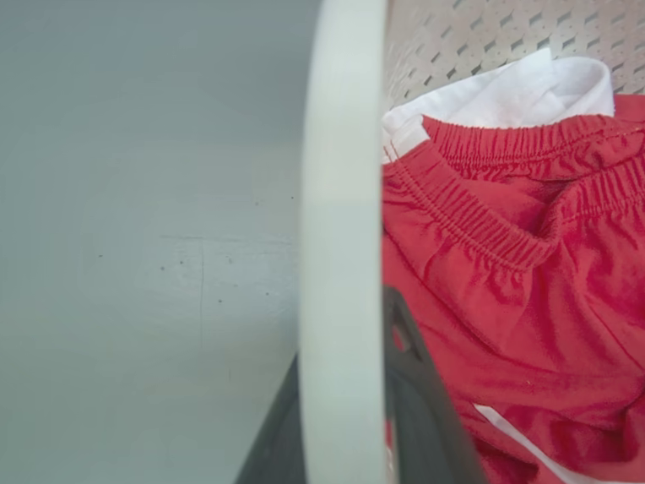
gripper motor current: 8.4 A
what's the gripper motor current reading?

The gripper motor current is 8.4 A.

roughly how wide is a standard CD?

A standard CD is about 12 cm across.

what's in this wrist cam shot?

A red garment with a gathered waistband and some white fabric sit in a pale perforated basket, next to a plain grey surface, with dark gripper fingers at the bottom.

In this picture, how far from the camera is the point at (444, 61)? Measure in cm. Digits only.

17.1

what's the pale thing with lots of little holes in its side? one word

Basket

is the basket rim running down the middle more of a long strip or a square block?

It's a long, slightly curved strip.

